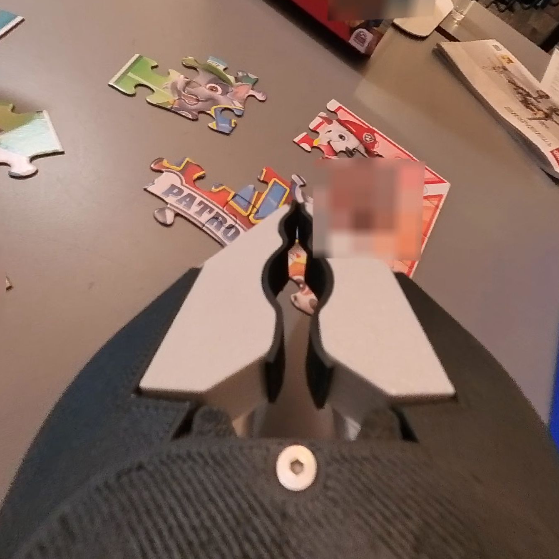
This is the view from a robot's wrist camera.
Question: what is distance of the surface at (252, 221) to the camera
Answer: 0.192 metres.

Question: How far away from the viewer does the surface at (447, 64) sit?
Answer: 0.332 metres.

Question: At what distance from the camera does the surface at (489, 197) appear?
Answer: 0.263 metres.

